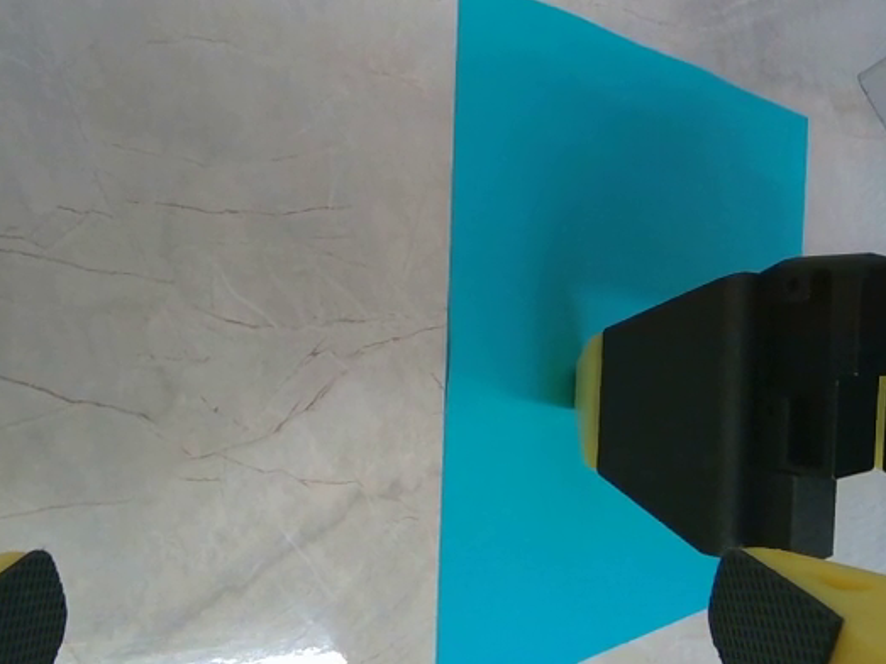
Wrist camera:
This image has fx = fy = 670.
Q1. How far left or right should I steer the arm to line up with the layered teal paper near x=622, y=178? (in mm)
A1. Roughly 77mm to the right.

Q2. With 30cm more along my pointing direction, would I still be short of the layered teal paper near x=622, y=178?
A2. no

